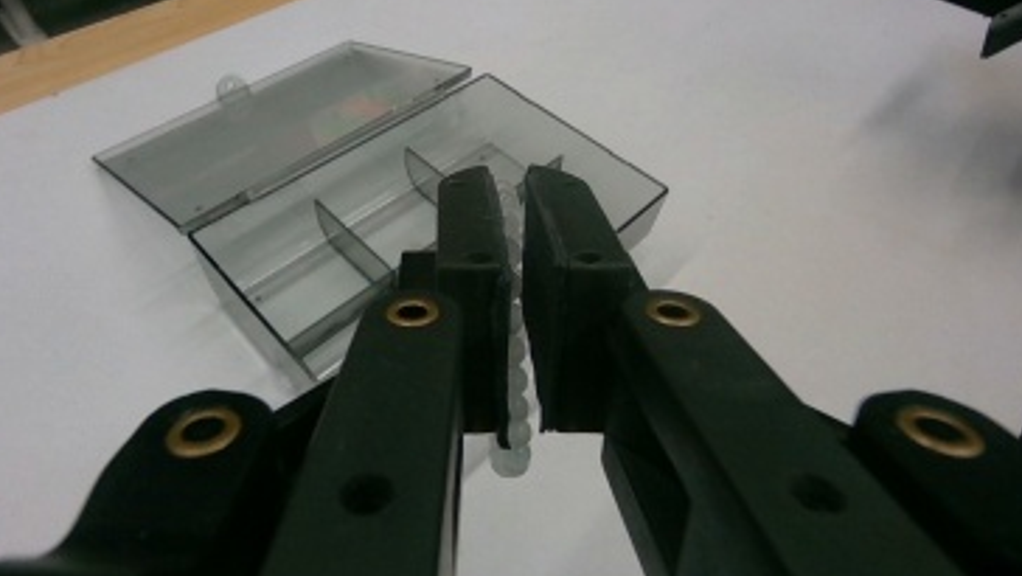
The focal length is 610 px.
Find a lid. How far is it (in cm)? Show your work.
Location: (203, 164)
Edge pixels: (137, 193), (400, 53)
Span in the image = √((400 − 137)² + (193 − 53)²) = 298 px
Actual span ≈ 18.2 cm
Depth = focal length × actual span ÷ span in the image = 610 × 18.2 ÷ 298 = 37.3 cm
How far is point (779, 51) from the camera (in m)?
0.460
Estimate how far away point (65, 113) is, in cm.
36.9
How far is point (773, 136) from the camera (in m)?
0.394
